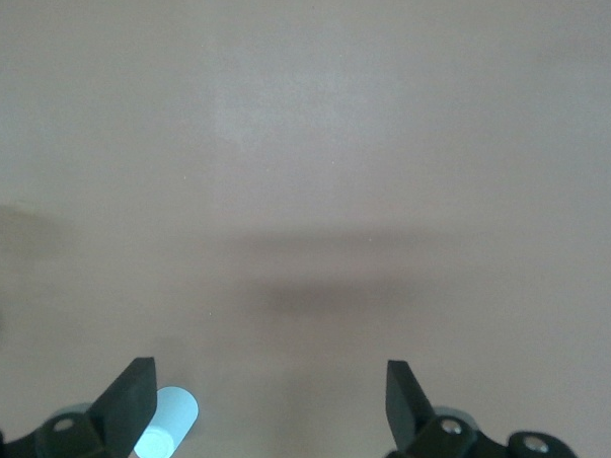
range to the surface at (556, 318)	0.572 m
the surface at (175, 6) range from camera	0.501 m
depth at the surface at (396, 68)	0.512 m
distance from camera to the surface at (130, 353)	0.589 m
camera-to-surface at (23, 257) distance	0.564 m
